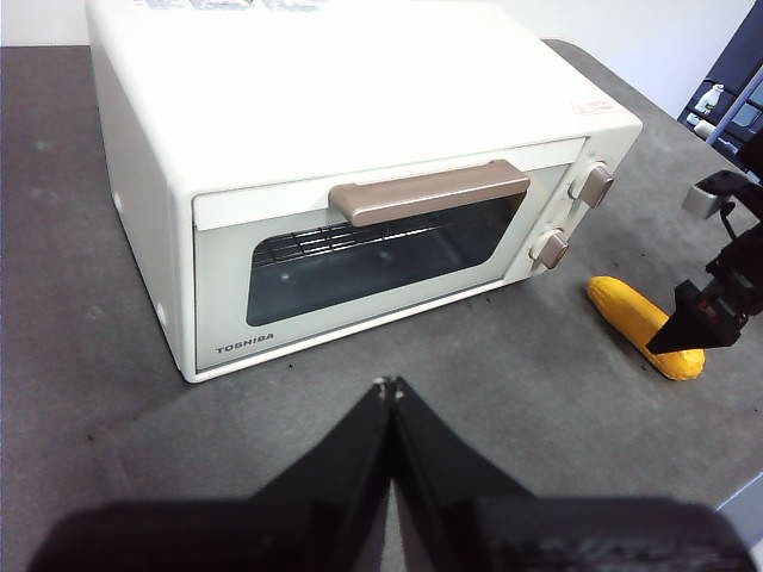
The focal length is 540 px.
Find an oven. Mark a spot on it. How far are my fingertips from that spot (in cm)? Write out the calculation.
Where the fingertips would meet: at (394, 416), depth ~ 12.3 cm
Oven: at (358, 179), depth ~ 30.5 cm
Forward = object depth - fingertip depth = 30.5 - 12.3 = 18.2 cm
Right of the fingertips ~ -1.9 cm
Down from the fingertips ~ -9.0 cm
Total distance = sqrt(forward**2 + right**2 + down**2) = sqrt(18.2**2 + (-1.9)**2 + (-9.0)**2) = 20.4 cm
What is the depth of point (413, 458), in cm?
9.2
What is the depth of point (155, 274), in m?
0.365
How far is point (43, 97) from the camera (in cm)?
58.2
